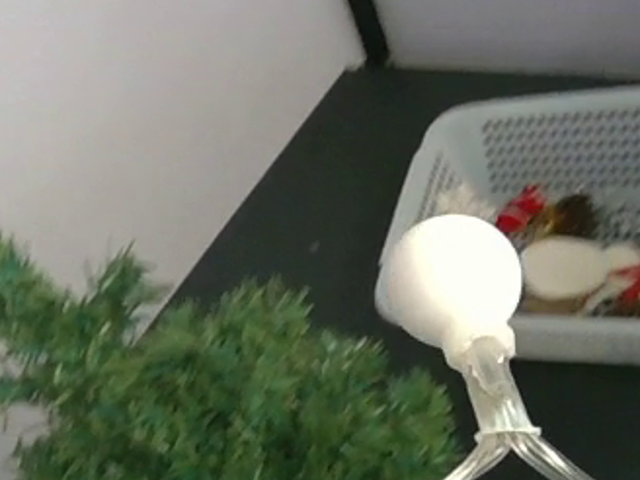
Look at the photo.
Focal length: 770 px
Operator: Depth to the spot at (129, 342), please. Give it in cm. No need to be exact. Just the number.
Robot: 32
Operator: Estimate the camera's range to the spot at (293, 51). Give it in cm. No need to be exact. Just the number.
Robot: 101
Operator: Judge whether the spot at (332, 457) lies more than 81 cm away from the camera.
Robot: no
Operator: From this vantage point, how far off is the spot at (414, 449) (cm)? No need to be exact. Just the number.
Robot: 41
